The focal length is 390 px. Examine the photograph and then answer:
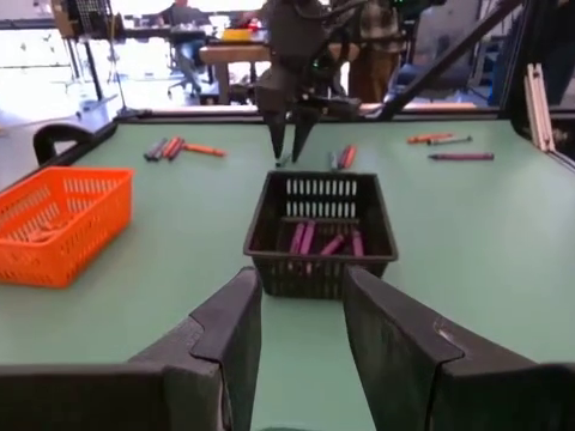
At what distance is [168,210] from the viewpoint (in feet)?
1.526

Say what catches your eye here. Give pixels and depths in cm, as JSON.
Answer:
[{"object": "black bin", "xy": [321, 230], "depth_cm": 41.4}]

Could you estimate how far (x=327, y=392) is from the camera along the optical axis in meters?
0.257

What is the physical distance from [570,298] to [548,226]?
12.1cm

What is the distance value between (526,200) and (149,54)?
3519 millimetres

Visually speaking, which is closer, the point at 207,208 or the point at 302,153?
the point at 207,208

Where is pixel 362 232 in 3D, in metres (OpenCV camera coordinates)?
(0.074, 0.018, 0.395)

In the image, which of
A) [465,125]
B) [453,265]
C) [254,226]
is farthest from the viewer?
[465,125]

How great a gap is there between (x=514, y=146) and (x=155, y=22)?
344.6 centimetres

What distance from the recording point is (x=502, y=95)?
723 mm

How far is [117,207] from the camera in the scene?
15.73 inches

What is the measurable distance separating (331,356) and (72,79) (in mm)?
3936

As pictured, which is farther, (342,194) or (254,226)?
(342,194)

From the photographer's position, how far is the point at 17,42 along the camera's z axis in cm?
322.6

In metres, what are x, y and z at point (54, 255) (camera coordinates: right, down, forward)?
(-0.195, 0.034, 0.312)

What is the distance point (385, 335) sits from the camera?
77mm

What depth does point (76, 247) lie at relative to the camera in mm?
338

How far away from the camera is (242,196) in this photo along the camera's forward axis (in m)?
0.493
